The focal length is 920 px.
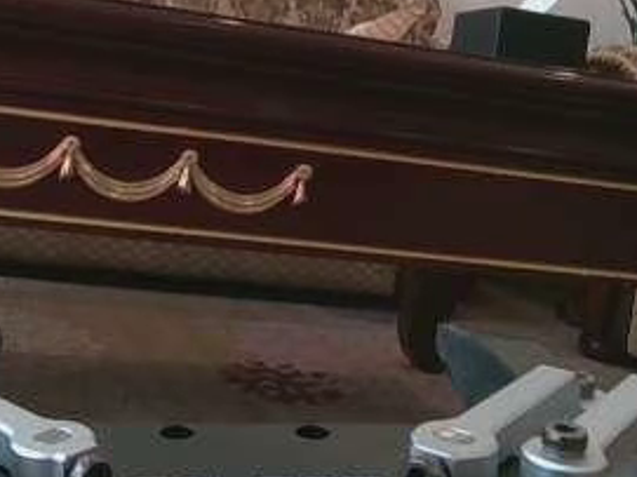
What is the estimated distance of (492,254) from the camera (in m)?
0.95

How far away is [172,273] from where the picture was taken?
2042 mm

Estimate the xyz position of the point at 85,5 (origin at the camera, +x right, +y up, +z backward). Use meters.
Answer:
(-0.193, 0.194, -0.736)

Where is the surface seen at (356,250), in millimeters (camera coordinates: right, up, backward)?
(34, -10, -900)

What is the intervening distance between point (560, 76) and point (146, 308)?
3.812 feet

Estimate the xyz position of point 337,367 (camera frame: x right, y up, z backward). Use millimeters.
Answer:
(28, -221, -1661)

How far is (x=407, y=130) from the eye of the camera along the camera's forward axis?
893mm

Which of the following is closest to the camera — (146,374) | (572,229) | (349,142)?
(349,142)

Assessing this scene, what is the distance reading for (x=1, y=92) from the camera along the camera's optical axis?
762 mm

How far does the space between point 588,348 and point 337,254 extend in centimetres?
128.5

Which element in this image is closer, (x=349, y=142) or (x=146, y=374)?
(x=349, y=142)

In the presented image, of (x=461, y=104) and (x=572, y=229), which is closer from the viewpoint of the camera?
(x=461, y=104)

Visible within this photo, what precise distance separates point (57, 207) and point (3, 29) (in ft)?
0.54

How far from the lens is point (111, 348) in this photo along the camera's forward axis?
1.53 meters

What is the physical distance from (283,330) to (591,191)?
989 mm

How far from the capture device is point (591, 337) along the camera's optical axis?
2060mm

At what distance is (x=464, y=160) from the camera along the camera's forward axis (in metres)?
0.92

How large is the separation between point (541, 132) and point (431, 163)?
118 mm

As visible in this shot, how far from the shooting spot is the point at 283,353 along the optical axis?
1.69 metres

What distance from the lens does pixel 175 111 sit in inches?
32.17

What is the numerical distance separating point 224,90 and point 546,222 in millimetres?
359

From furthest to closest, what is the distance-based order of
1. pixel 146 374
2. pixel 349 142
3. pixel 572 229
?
pixel 146 374 > pixel 572 229 > pixel 349 142

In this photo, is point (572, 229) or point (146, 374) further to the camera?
point (146, 374)
